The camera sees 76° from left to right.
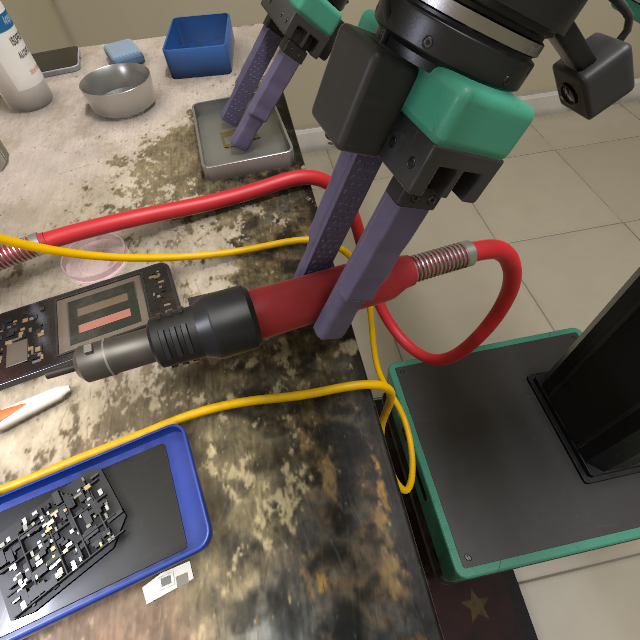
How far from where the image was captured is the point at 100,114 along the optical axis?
1.568 ft

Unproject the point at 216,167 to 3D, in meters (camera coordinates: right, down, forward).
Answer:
(-0.100, -0.147, 0.390)

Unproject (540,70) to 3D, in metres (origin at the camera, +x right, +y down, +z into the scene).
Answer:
(0.903, -1.022, 1.661)

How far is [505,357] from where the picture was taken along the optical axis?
85.3 centimetres

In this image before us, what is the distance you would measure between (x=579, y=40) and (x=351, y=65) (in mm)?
99

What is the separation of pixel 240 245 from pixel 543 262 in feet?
4.135

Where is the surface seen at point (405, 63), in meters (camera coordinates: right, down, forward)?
(0.030, -0.090, 0.142)

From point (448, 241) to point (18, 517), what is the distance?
1371 mm

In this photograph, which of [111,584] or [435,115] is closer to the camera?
[435,115]

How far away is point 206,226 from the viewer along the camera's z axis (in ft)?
1.194

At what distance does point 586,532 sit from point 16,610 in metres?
0.771

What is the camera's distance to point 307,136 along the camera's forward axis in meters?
1.682

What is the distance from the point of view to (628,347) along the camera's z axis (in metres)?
0.568

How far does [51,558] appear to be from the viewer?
0.692ft

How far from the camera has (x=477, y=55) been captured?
0.134m

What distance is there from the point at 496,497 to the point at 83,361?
706 millimetres

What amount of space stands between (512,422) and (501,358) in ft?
0.460

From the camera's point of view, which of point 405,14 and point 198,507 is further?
point 198,507

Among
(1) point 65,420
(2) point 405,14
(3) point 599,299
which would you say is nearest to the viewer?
(2) point 405,14

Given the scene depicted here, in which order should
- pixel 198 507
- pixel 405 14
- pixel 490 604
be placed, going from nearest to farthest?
pixel 405 14 → pixel 198 507 → pixel 490 604

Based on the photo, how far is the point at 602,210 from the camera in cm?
144.5

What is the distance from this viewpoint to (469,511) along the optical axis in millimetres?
688
